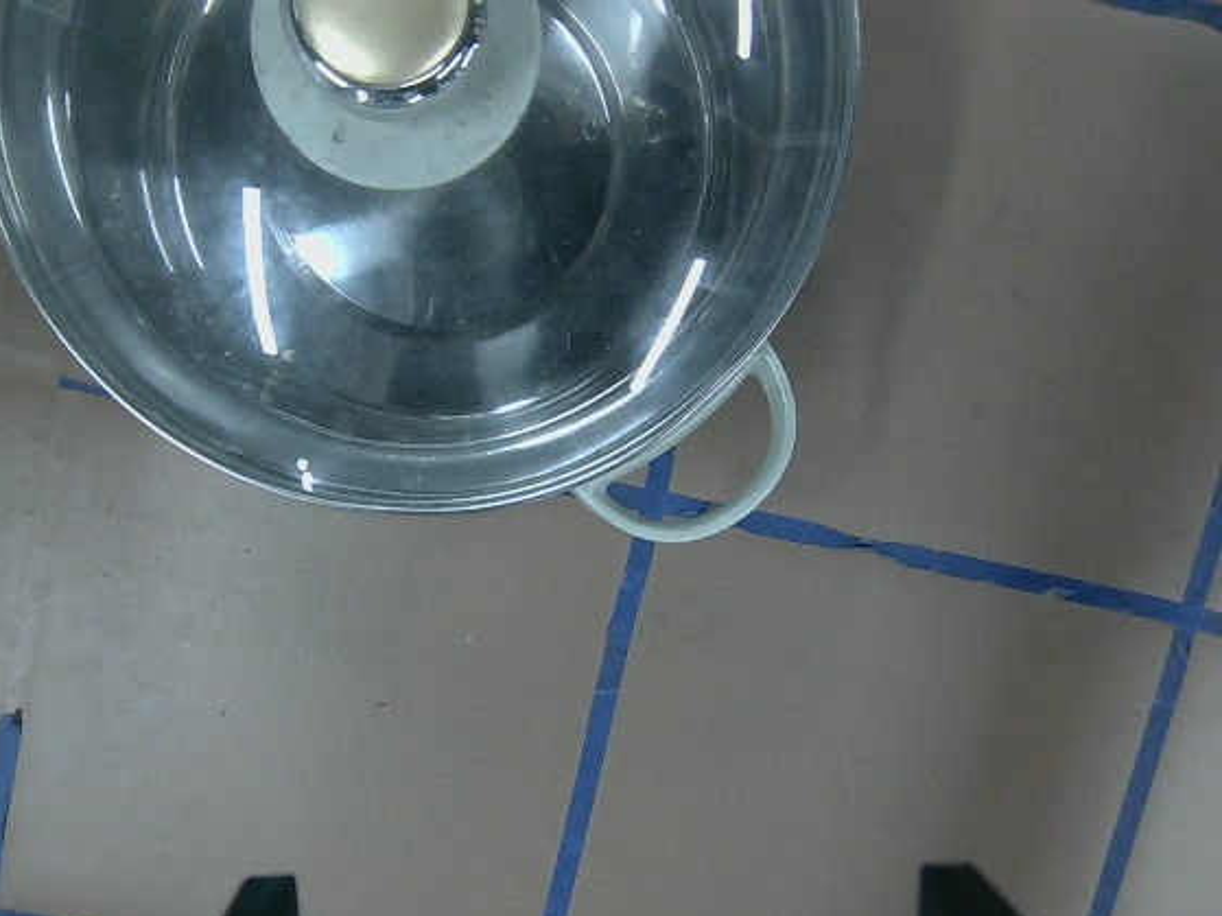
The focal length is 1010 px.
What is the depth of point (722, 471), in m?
0.421
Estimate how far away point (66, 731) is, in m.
0.429
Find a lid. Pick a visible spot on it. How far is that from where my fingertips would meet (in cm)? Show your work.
Where the fingertips would meet: pixel (604, 897), depth ~ 16.0 cm
Lid: pixel (398, 252), depth ~ 37.9 cm
Forward = object depth - fingertip depth = 37.9 - 16.0 = 21.9 cm
Right of the fingertips ~ -6.2 cm
Down from the fingertips ~ -16.0 cm
Straight-line distance = sqrt(forward**2 + right**2 + down**2) = sqrt(21.9**2 + (-6.2)**2 + (-16.0)**2) = 27.8 cm
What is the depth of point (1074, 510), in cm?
42.5
